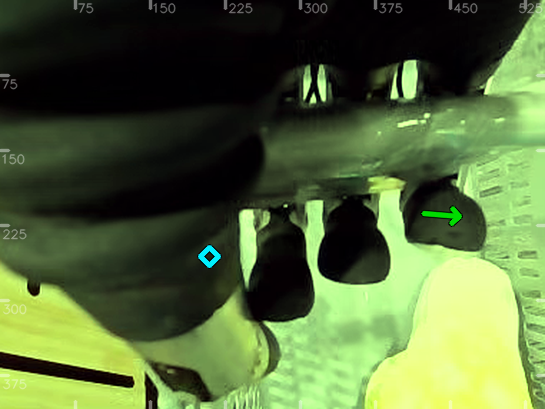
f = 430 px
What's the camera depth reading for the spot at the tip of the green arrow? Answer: 114 millimetres.
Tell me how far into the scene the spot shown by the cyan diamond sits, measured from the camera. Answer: 63 millimetres.
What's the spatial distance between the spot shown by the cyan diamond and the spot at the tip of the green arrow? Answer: 77 millimetres.
